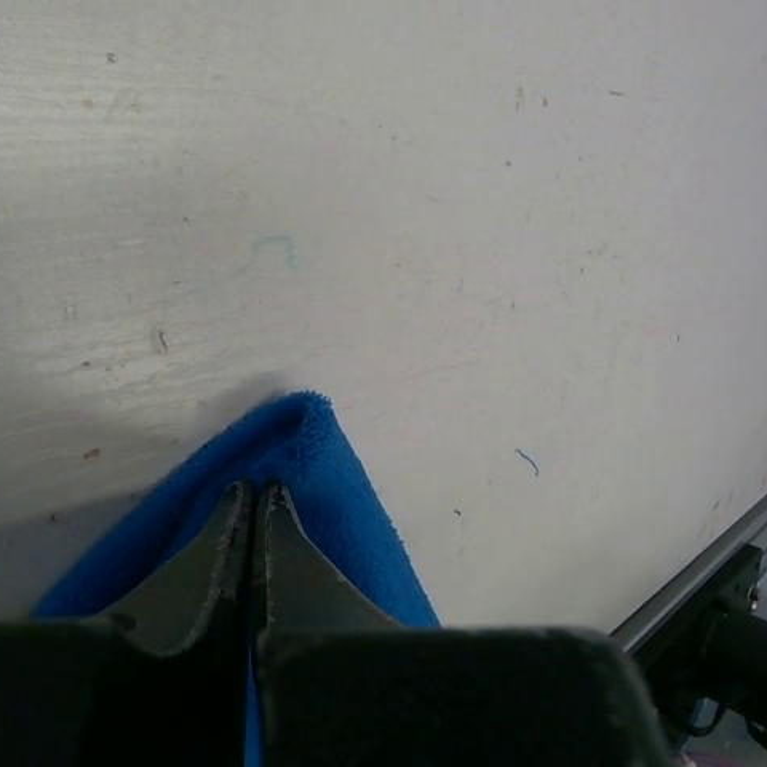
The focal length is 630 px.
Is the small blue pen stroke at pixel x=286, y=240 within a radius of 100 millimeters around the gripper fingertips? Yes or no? yes
